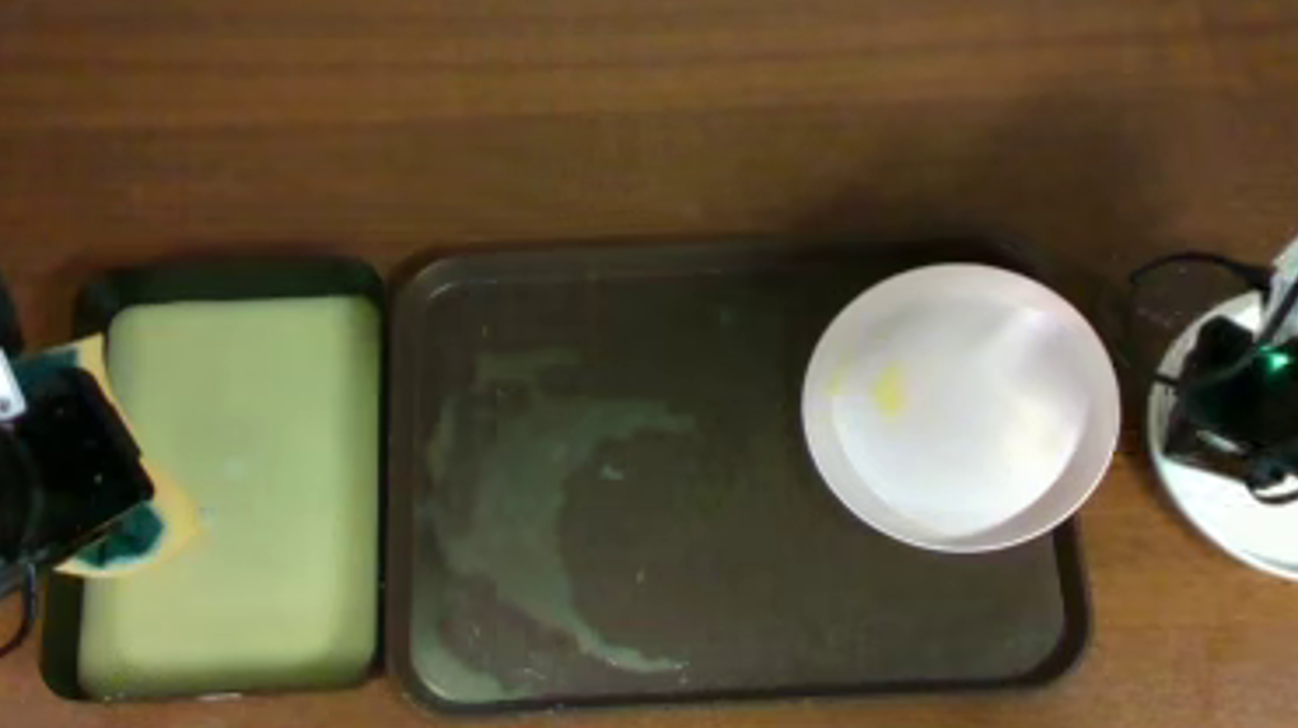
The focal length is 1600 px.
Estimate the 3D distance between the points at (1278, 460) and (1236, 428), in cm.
2.9
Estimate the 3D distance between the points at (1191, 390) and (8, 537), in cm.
58.5
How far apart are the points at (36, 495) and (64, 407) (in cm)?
4.9
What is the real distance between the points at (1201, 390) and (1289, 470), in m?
0.06
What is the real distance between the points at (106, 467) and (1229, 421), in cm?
56.6
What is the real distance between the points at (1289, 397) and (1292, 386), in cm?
0.6
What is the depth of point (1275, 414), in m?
0.83
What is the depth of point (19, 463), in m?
0.61
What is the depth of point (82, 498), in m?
0.65
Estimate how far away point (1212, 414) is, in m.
0.85
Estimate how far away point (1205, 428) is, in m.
0.85
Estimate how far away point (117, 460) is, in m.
0.65
